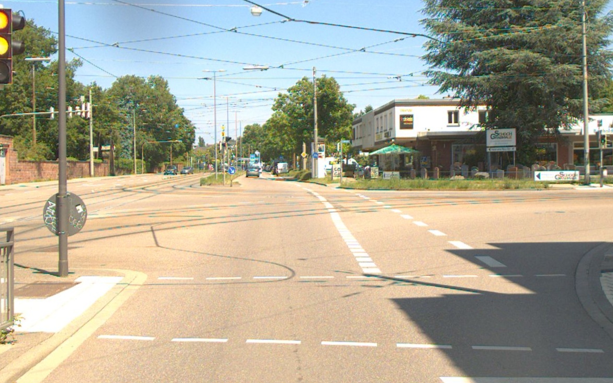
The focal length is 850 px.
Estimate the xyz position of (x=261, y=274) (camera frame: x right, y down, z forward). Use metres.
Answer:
(-0.64, 1.13, 12.12)

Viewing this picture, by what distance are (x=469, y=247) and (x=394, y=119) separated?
61.6m

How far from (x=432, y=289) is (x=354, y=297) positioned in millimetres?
1279

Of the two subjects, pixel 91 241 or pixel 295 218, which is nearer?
pixel 91 241

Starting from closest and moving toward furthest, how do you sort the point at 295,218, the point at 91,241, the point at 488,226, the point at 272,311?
the point at 272,311 < the point at 91,241 < the point at 488,226 < the point at 295,218

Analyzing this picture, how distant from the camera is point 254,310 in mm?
9239

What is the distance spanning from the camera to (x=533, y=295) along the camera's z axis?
1025 cm

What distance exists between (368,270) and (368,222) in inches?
393

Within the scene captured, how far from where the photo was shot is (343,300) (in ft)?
32.1

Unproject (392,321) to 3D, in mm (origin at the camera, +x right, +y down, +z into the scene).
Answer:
(871, 1256, 8633)

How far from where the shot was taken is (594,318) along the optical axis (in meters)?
8.76

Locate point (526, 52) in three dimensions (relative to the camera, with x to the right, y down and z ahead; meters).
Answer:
(14.92, -8.96, 57.31)

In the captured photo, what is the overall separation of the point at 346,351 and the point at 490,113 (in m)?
61.1

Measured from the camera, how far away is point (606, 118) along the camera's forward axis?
79.9 metres

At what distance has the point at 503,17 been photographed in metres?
62.5

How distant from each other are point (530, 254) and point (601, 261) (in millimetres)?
1543

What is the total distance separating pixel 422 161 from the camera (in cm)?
7678

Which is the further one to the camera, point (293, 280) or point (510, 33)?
point (510, 33)

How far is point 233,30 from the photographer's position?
1000 inches

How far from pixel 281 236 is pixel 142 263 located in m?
5.29

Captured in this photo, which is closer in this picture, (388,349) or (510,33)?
(388,349)

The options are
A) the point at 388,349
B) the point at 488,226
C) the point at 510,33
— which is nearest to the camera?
the point at 388,349

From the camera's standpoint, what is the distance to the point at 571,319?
340 inches
